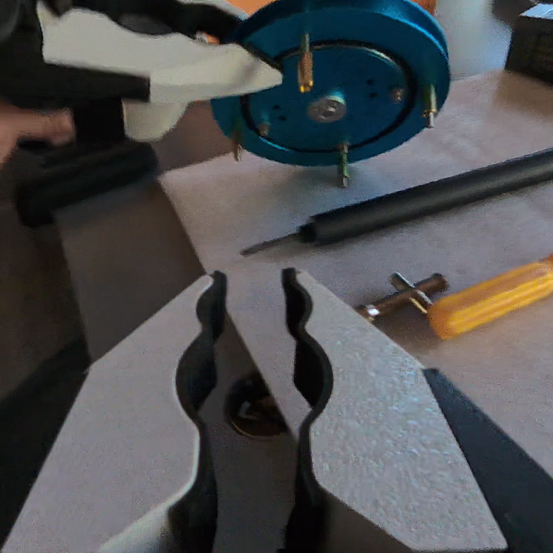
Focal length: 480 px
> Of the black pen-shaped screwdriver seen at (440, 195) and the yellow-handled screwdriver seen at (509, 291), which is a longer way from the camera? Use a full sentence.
Comparing the black pen-shaped screwdriver seen at (440, 195) with the yellow-handled screwdriver seen at (509, 291), the object at greater depth is the black pen-shaped screwdriver.
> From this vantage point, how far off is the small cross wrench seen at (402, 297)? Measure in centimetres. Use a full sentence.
The estimated depth of the small cross wrench seen at (402, 297) from the camera is 21.4 centimeters.
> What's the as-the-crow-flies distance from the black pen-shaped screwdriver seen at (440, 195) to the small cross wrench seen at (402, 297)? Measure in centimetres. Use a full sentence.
The real-world distance between the black pen-shaped screwdriver seen at (440, 195) and the small cross wrench seen at (402, 297) is approximately 7.4 centimeters.
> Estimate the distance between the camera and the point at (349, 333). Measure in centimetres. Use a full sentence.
The camera is separated from the point at (349, 333) by 10.6 centimeters.
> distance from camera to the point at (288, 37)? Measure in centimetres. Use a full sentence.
The point at (288, 37) has a depth from the camera of 22.0 centimeters.
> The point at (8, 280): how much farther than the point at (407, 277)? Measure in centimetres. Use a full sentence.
Measured from the camera, the point at (8, 280) sits behind the point at (407, 277) by 122.5 centimeters.
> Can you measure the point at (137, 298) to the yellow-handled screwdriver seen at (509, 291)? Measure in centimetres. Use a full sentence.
The point at (137, 298) and the yellow-handled screwdriver seen at (509, 291) sit about 17.5 centimeters from each other.
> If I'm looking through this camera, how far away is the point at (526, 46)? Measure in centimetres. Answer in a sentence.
The camera's distance to the point at (526, 46) comes out to 37.4 centimeters.
